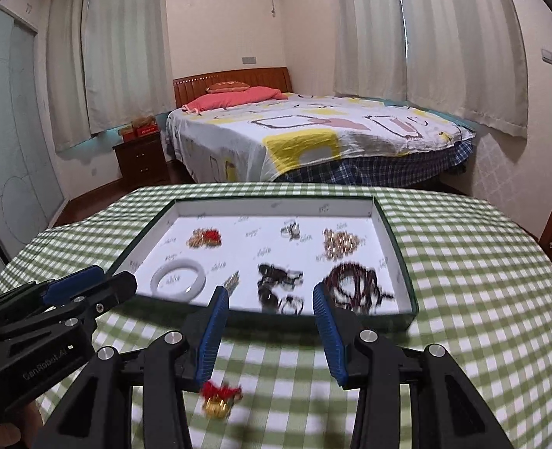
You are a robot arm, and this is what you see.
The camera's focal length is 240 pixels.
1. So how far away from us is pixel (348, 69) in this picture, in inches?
Roughly 66.9 inches.
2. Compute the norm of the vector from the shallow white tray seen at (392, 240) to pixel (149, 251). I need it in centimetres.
Roughly 32.7 centimetres.
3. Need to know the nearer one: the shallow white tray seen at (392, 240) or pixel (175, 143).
The shallow white tray seen at (392, 240).
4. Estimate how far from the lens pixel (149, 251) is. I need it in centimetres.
Roughly 31.5 centimetres.
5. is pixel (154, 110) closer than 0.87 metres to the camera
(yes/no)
No.
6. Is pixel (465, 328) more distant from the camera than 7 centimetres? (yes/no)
Yes.
